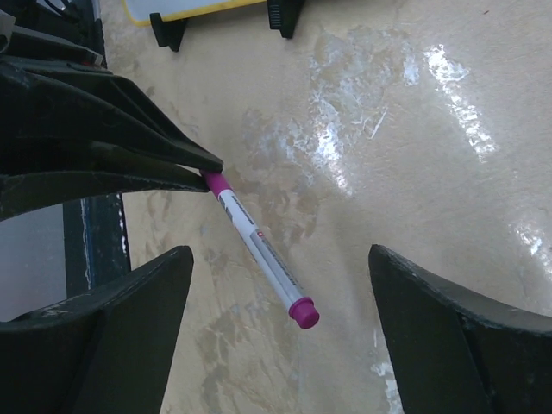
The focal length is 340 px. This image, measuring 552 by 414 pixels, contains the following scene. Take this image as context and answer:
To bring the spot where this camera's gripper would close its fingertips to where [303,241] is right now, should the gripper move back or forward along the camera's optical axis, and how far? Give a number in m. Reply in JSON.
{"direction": "forward", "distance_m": 0.095}

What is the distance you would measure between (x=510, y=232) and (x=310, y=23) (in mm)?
210

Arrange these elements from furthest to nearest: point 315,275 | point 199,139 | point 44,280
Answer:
point 44,280 > point 199,139 > point 315,275

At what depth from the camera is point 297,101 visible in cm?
26.5

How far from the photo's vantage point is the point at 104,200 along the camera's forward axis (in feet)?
1.269

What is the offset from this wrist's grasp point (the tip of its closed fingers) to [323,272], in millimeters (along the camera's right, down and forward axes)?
(29, 23, 82)

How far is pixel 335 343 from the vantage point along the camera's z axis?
22.0cm

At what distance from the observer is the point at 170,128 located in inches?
8.02

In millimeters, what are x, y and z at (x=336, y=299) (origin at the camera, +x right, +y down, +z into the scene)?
(36, 58, 224)

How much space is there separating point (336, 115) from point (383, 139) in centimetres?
4.1

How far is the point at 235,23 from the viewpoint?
318 mm

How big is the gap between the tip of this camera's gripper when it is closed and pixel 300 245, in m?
0.096

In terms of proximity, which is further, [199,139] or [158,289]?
[199,139]

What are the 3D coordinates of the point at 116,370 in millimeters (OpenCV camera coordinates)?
(-41, 39, 83)

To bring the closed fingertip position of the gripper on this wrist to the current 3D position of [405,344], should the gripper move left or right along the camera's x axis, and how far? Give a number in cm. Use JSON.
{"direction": "right", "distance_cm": 4.0}

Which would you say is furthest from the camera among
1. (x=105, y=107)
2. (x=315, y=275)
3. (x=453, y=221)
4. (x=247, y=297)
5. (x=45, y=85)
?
(x=247, y=297)

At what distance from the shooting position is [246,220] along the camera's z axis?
0.563ft

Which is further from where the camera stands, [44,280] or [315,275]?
[44,280]

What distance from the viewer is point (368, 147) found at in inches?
8.94

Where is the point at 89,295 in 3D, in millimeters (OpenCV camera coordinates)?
(-51, 22, 89)

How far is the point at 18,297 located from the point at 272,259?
483mm

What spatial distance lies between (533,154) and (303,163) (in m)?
0.140

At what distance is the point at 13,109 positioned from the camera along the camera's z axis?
11.5 cm

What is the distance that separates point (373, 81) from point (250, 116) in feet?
0.349

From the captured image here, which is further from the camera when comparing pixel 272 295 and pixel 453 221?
pixel 272 295

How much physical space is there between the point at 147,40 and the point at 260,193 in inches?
10.45

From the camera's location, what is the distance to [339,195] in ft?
0.767
